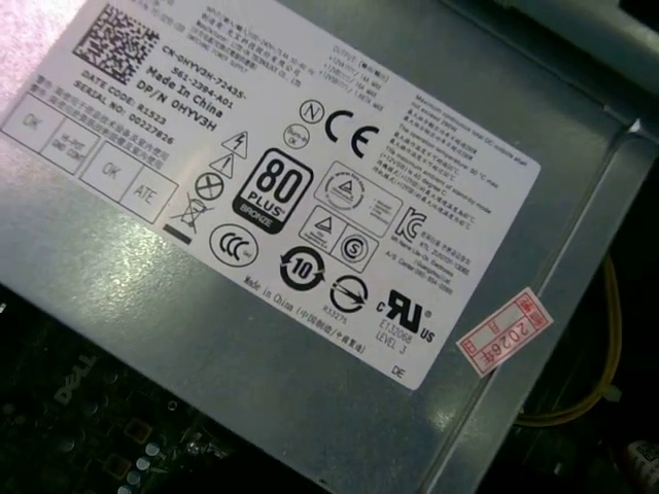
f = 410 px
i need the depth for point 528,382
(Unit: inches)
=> approx. 2.5 inches
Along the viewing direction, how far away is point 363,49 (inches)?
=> approx. 2.7 inches
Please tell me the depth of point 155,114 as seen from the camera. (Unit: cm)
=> approx. 6.5 centimetres
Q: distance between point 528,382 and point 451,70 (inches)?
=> approx. 2.1 inches
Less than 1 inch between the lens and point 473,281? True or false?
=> false
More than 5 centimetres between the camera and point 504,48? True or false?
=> true
